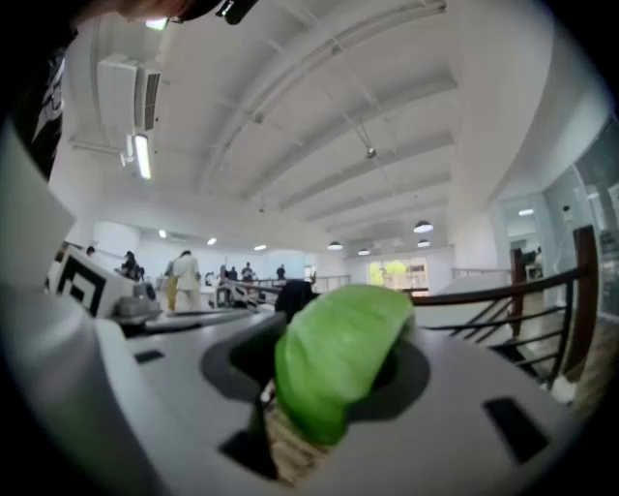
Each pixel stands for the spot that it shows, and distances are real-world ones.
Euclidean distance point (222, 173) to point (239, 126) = 1.63 meters
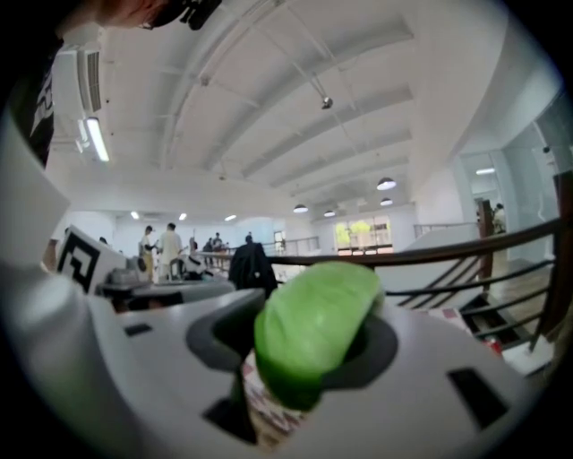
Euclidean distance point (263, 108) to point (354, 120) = 2.03 meters
